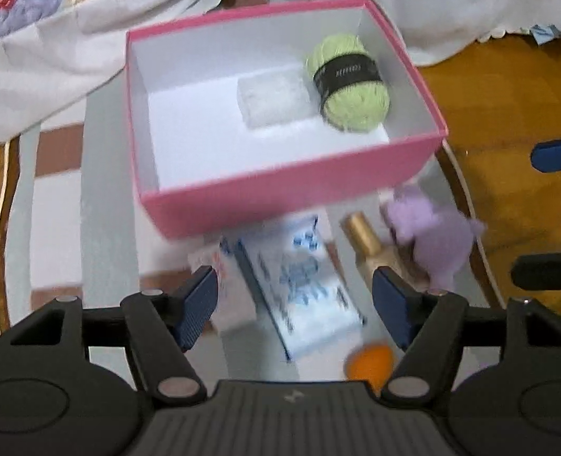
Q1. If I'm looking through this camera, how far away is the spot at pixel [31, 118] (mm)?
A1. About 408 millimeters from the camera.

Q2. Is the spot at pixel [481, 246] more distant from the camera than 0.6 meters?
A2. no

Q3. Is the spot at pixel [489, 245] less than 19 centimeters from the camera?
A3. no

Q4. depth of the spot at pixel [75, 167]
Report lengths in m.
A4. 0.407 meters or so.

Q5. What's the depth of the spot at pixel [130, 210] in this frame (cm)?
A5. Its depth is about 39.5 centimeters.

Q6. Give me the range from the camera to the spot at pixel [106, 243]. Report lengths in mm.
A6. The spot at pixel [106, 243] sits about 380 millimeters away.

